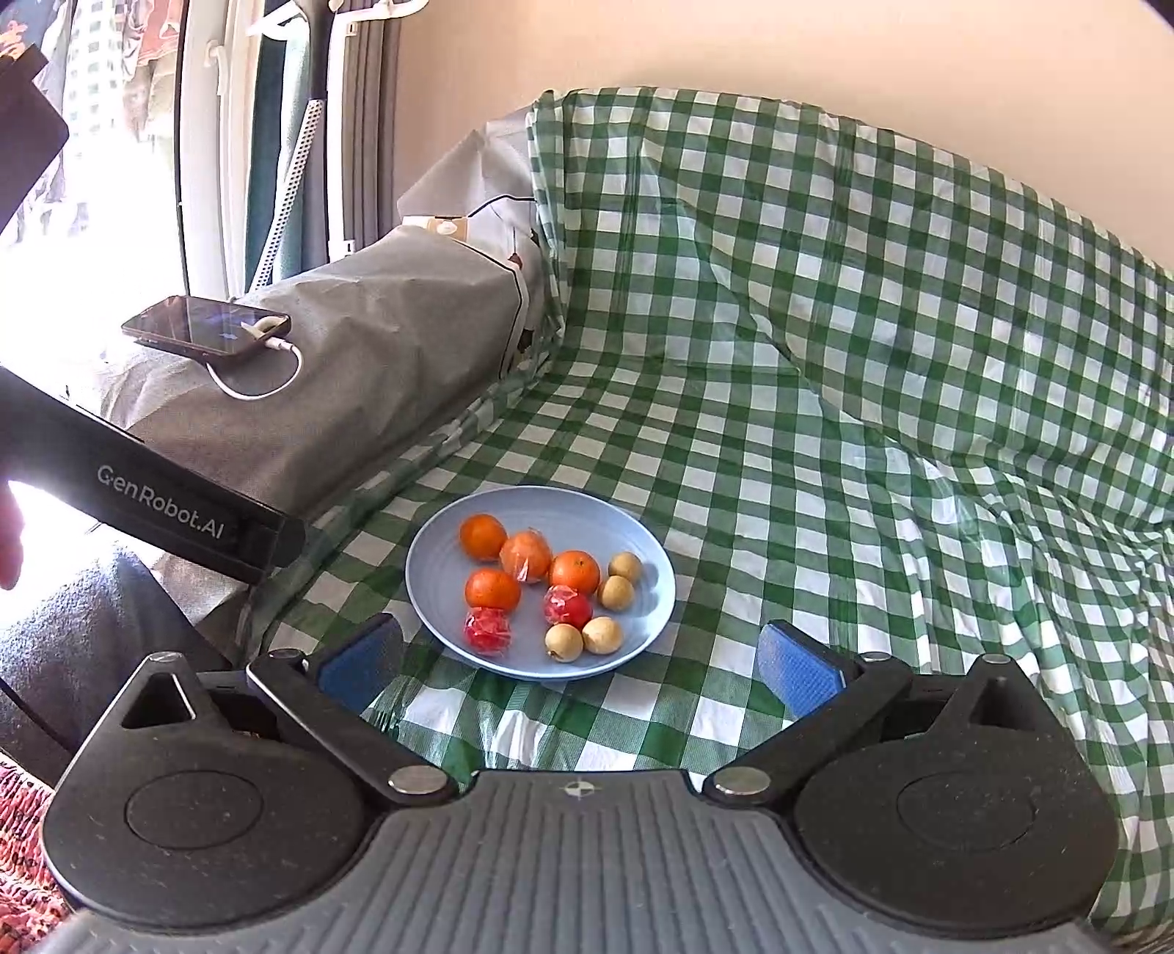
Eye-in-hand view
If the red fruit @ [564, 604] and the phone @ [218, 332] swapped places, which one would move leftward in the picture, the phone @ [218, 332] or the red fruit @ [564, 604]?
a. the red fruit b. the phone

a. the red fruit

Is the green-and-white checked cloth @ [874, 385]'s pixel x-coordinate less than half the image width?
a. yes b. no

b. no

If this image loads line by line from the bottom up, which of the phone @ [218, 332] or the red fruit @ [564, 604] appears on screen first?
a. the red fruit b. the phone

a. the red fruit

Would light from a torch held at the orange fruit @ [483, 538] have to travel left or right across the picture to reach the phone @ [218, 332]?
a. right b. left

b. left

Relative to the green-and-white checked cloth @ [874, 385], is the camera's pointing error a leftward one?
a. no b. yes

b. yes

